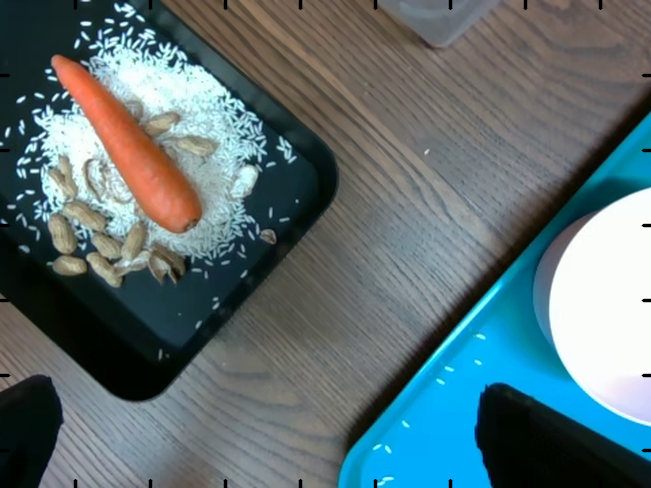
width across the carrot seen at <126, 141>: 25 mm
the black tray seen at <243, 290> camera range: 275 mm
